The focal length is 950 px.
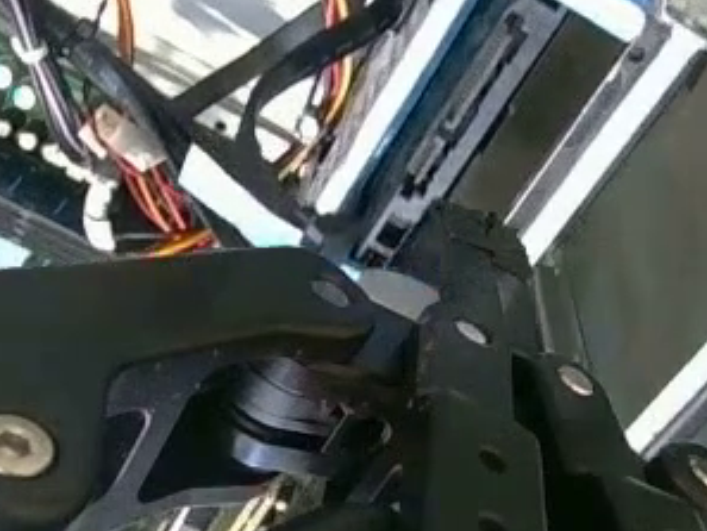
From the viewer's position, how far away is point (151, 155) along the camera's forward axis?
0.28 m

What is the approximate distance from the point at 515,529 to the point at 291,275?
0.05 metres

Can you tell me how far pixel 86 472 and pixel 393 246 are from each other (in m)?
0.12

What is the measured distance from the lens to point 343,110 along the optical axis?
0.25 m

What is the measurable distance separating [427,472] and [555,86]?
0.353 ft

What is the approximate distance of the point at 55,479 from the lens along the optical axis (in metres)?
0.07

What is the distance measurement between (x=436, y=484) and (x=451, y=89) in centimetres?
11.1

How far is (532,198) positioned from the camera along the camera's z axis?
0.18 meters

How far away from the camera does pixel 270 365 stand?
0.353 feet

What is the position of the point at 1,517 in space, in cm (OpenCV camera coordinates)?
(-2.4, 1.8, 6.5)

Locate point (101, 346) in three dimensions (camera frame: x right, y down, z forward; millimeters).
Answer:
(-23, 7, 86)

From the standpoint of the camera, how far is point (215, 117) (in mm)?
338

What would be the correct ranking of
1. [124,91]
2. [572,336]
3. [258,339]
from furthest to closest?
1. [572,336]
2. [124,91]
3. [258,339]

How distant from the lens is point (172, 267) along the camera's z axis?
0.10 meters

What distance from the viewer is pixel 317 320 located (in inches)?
4.36

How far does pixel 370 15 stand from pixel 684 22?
0.08 meters

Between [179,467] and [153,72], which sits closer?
[179,467]

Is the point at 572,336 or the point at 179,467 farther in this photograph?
the point at 572,336

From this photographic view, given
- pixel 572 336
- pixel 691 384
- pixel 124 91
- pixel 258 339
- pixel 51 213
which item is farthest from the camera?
pixel 51 213

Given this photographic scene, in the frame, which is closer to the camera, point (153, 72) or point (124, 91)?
point (124, 91)

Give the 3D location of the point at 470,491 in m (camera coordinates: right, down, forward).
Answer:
(0.010, 0.020, 0.084)

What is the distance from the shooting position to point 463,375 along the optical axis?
0.11m

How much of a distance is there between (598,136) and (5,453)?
0.13m
